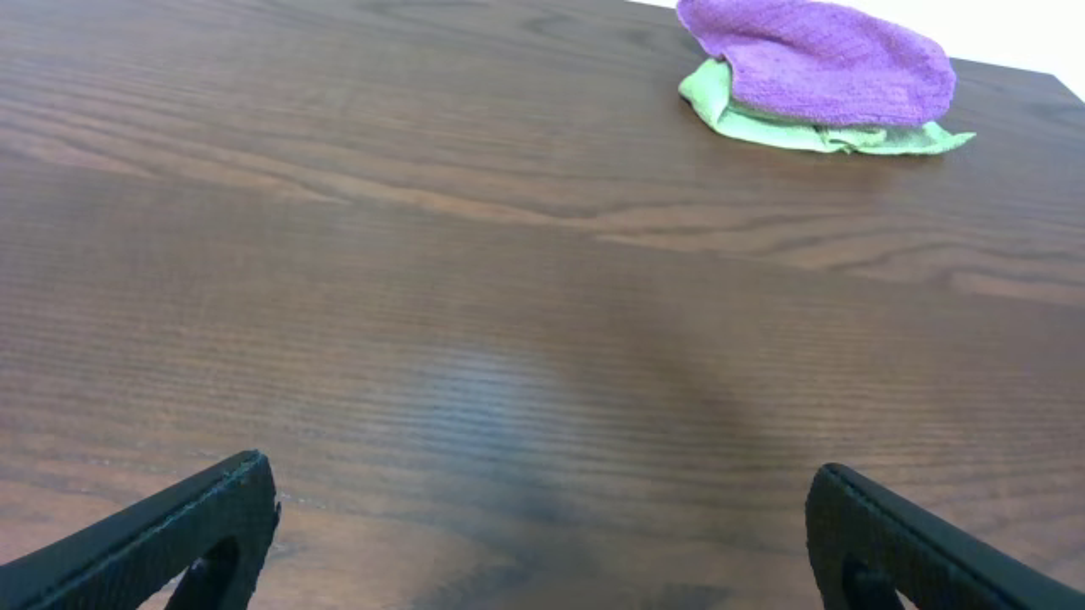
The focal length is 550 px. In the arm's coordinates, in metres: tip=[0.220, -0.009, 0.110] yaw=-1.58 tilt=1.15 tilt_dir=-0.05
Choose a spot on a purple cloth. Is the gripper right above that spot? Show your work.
Purple cloth: at (838, 68)
Spot straight below the gripper: below the picture
Gap right in the picture ≈ 0.231 m
Gap up in the picture ≈ 0.366 m
Picture right, in the arm's axes = (cos(yaw), sin(yaw)) = (cos(-1.58), sin(-1.58)) = (-0.009, -1.000)
Picture up, in the arm's axes = (-sin(yaw), cos(yaw)) = (1.000, -0.009)
Move = gap right · picture right + gap up · picture up = 0.231 · (-0.009, -1.000) + 0.366 · (1.000, -0.009) = (0.364, -0.234) m
New position = tip + move = (0.220, -0.009) + (0.364, -0.234) = (0.584, -0.243) m
Length of the move = √(0.364² + (-0.234)²) = 0.433 m
Lined up (within 0.02 m)? 0.433 ≥ 0.02, so no
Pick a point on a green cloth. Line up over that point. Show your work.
Green cloth: at (743, 124)
Spot straight below the gripper: below the picture
Gap right in the picture ≈ 0.159 m
Gap up in the picture ≈ 0.327 m
Picture right, in the arm's axes = (cos(yaw), sin(yaw)) = (cos(-1.58), sin(-1.58)) = (-0.009, -1.000)
Picture up, in the arm's axes = (-sin(yaw), cos(yaw)) = (1.000, -0.009)
Move = gap right · picture right + gap up · picture up = 0.159 · (-0.009, -1.000) + 0.327 · (1.000, -0.009) = (0.326, -0.162) m
New position = tip + move = (0.220, -0.009) + (0.326, -0.162) = (0.546, -0.171) m
Length of the move = √(0.326² + (-0.162)²) = 0.364 m
Lined up to begin with (within 0.02 m)? 0.364 ≥ 0.02, so no
